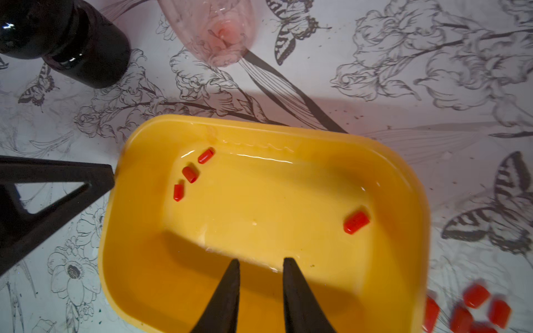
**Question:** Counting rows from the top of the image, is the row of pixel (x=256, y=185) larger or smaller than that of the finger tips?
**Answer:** The row number is smaller for pixel (x=256, y=185).

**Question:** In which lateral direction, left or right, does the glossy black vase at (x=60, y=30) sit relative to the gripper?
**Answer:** Left for the glossy black vase at (x=60, y=30).

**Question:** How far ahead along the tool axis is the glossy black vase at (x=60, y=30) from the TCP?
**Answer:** 17.3 centimetres forward.

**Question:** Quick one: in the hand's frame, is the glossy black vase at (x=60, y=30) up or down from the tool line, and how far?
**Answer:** Move 11.7 centimetres up.

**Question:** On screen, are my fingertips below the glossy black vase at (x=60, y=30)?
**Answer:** Yes.

